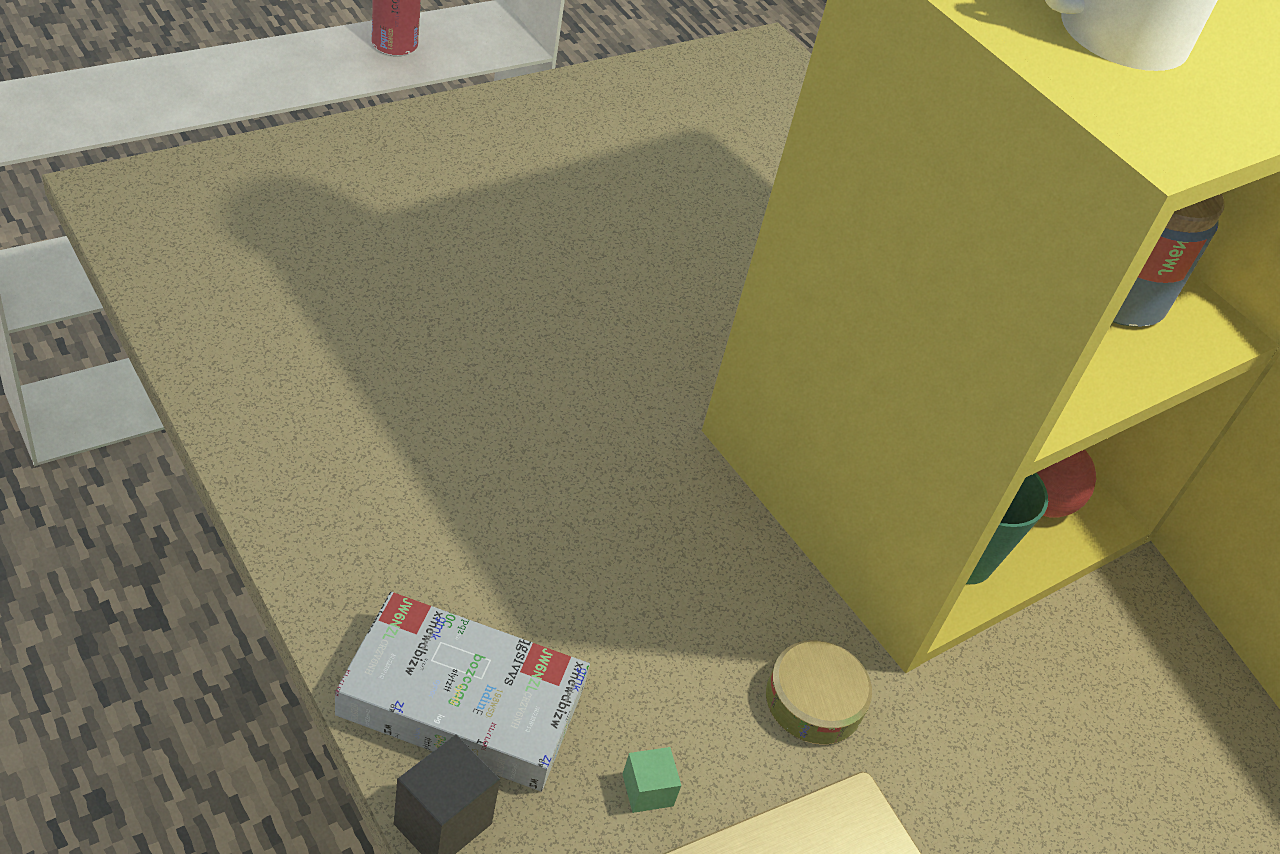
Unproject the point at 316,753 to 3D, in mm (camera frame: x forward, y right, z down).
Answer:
(1901, -430, 434)

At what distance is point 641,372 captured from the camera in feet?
4.75

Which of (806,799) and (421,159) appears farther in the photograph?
(421,159)

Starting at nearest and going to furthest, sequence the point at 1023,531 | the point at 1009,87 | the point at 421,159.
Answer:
the point at 1009,87 < the point at 1023,531 < the point at 421,159

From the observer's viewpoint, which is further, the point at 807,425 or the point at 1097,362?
the point at 807,425

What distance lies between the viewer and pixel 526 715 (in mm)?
1119

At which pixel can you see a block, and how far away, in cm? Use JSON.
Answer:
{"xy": [446, 799], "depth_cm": 102.3}

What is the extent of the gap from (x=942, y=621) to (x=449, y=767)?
17.17 inches

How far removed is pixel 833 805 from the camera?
113.9cm

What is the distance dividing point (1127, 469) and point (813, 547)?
0.33 metres

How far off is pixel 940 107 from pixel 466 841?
2.093 feet

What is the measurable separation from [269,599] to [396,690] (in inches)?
6.19

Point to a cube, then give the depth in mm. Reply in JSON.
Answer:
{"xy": [651, 779], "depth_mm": 1104}

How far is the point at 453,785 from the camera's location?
1.03 metres

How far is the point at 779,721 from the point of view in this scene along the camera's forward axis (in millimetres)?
1189

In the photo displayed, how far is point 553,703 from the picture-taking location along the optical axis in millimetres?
1131

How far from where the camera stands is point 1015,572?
1.33 metres

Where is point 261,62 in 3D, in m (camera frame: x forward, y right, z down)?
(1.974, -0.523, -0.503)

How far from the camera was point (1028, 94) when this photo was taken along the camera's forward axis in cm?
92.9
